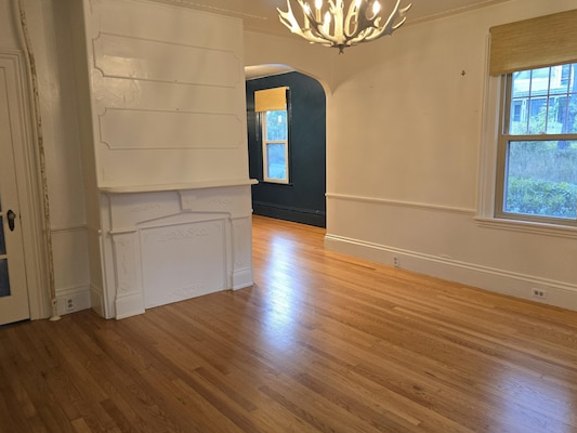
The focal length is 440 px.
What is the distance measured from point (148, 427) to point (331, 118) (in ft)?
14.4

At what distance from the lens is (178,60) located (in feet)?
13.2

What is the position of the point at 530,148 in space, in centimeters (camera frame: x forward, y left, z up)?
(398, -222, 62)

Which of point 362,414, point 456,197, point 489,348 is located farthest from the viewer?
point 456,197

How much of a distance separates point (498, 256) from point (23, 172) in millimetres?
4365

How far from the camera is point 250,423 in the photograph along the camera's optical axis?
2.40 meters

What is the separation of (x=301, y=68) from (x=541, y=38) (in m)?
2.62

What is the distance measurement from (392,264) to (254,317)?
2145mm

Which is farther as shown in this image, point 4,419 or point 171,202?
point 171,202

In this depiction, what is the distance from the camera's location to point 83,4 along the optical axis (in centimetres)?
351

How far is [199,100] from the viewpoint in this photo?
4.19m

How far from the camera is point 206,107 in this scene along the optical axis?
13.9ft

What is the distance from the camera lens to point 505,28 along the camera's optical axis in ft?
13.0

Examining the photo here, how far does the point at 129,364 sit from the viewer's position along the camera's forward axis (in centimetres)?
308

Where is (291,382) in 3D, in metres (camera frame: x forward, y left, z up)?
(2.79, -0.02, -1.04)

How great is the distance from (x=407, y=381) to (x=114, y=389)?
1.81 metres

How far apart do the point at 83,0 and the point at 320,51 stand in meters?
2.86

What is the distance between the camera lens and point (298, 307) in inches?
159

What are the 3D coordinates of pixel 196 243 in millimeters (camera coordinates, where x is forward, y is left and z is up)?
(4324, 885, -255)

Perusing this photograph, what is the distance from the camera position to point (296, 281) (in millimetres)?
4812

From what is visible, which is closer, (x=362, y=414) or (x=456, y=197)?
(x=362, y=414)

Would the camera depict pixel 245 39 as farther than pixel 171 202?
Yes

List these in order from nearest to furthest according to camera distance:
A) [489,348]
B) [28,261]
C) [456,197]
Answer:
[489,348]
[28,261]
[456,197]
